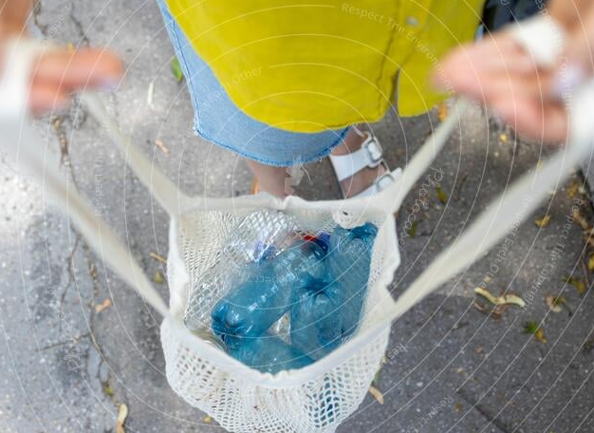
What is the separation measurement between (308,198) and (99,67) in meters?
0.44

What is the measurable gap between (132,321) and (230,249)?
165mm

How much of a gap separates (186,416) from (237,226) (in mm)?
230

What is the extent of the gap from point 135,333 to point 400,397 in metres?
0.32

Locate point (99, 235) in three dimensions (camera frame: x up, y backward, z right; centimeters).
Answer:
(-2, -54, -18)

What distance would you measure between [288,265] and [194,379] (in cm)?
16

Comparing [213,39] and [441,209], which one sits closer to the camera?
[213,39]

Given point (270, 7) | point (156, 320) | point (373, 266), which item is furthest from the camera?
point (156, 320)

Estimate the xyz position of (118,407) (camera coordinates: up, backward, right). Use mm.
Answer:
(-219, -689, -205)

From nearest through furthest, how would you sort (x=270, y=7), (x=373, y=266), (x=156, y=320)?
(x=270, y=7) < (x=373, y=266) < (x=156, y=320)

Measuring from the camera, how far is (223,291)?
0.64 metres

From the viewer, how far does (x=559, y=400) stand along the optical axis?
0.68 m

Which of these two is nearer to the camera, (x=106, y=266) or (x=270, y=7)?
(x=270, y=7)

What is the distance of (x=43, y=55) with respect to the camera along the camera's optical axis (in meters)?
0.32

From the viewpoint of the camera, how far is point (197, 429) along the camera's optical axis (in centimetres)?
68

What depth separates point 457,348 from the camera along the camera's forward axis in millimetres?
697

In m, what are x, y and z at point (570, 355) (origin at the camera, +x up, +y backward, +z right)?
(-0.16, -0.69, 0.31)

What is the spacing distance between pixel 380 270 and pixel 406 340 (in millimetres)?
154

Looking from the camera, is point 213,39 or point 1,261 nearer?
point 213,39

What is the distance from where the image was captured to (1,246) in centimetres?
70

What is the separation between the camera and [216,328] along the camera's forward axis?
62 cm

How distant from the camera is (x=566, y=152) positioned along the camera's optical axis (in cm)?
55

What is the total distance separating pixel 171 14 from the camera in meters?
0.49
